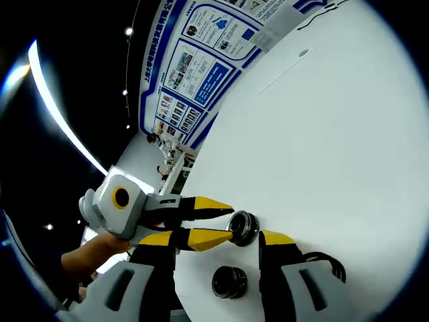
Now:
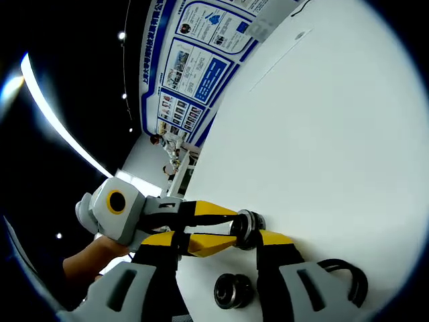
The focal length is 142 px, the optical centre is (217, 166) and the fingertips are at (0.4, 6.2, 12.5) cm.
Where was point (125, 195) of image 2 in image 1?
[128, 192]
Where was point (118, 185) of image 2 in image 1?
[122, 182]
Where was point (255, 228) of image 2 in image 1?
[250, 227]
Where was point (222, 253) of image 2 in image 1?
[219, 247]
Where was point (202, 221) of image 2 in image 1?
[200, 214]
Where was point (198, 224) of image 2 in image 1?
[197, 218]
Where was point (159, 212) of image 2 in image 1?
[160, 208]
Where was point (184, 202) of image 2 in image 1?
[184, 198]
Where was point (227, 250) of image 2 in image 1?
[224, 244]
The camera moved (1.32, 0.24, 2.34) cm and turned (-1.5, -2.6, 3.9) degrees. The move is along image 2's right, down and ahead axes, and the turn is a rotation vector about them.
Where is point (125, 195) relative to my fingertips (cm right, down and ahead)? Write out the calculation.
In image 1: (128, 192)
Lens distortion: too large to triangulate
Depth ~ 13.3 cm
Right of the camera ~ -10.4 cm
Down from the camera ~ 3.3 cm
Offset = (right, down, depth) - fingertips = (-10.4, 3.3, 13.3) - (0.4, 6.2, 12.5) = (-10.8, -2.9, 0.8) cm
Would closing now pinch that exact spot? no
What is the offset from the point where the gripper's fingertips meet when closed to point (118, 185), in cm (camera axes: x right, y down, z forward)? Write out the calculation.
In image 1: (122, 182)
Lens distortion: too large to triangulate
Depth ~ 13.3 cm
Right of the camera ~ -11.3 cm
Down from the camera ~ 2.2 cm
Offset = (right, down, depth) - fingertips = (-11.3, 2.2, 13.3) - (0.4, 6.2, 12.5) = (-11.7, -4.0, 0.8) cm
Would closing now pinch that exact spot? no
